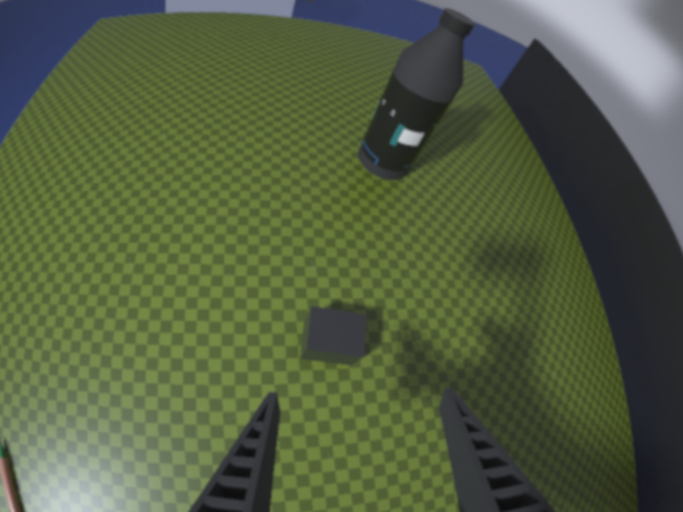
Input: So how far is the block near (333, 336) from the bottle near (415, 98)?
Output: About 8.6 inches
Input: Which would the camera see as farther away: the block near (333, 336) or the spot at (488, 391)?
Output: The spot at (488, 391)
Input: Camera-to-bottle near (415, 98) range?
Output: About 11.2 inches
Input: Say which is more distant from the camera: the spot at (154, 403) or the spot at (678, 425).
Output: The spot at (678, 425)
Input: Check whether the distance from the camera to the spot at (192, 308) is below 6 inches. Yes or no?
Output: No
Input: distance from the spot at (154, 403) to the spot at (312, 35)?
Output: About 23.8 inches
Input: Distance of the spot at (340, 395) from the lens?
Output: About 9.9 inches
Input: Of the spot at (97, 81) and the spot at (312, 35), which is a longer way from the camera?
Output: The spot at (312, 35)
